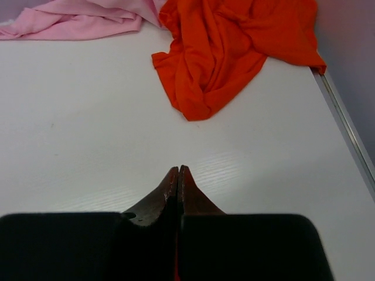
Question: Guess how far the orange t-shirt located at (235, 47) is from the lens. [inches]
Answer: Roughly 14.9 in.

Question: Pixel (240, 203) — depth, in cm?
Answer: 34.8 cm.

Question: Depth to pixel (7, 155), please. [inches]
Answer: Pixel (7, 155) sits about 14.1 in away.

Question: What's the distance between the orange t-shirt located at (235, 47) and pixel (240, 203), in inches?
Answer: Roughly 9.9 in.

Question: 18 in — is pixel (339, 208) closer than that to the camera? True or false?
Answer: true

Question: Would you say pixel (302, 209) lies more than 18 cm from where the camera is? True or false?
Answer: true

